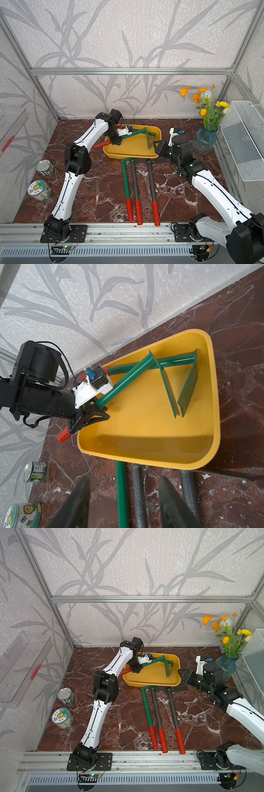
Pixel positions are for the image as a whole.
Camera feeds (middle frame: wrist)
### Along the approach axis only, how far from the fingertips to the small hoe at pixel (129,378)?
10.0 in

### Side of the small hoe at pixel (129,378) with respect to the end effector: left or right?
Right

